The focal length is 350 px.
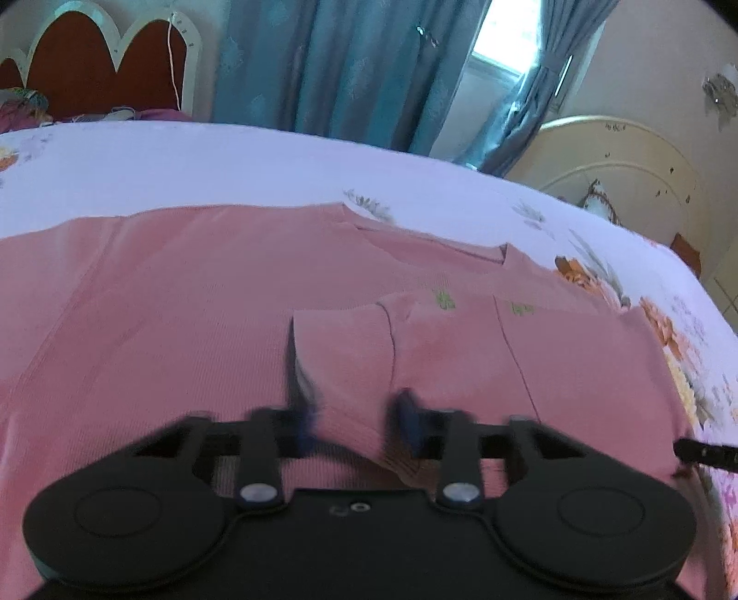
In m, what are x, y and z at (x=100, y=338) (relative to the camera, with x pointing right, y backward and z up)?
(-0.138, -0.142, -0.013)

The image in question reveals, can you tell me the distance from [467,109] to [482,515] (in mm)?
1392

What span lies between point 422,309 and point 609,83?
1.59 meters

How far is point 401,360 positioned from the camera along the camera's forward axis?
6.81 inches

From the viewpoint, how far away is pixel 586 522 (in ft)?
0.14

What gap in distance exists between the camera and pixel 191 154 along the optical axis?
31.3 cm

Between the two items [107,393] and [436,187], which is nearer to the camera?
[107,393]

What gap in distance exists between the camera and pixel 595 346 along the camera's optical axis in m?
0.25

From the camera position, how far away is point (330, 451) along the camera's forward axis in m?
0.14

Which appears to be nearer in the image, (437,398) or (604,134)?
(437,398)

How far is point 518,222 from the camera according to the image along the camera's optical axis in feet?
1.23

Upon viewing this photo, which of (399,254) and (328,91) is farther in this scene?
(328,91)

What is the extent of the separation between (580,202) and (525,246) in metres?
1.30

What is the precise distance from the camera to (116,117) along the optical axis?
880mm

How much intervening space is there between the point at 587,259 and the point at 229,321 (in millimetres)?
427

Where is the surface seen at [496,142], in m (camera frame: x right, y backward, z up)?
(0.500, -1.087, 0.633)

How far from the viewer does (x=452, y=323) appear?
0.22 metres
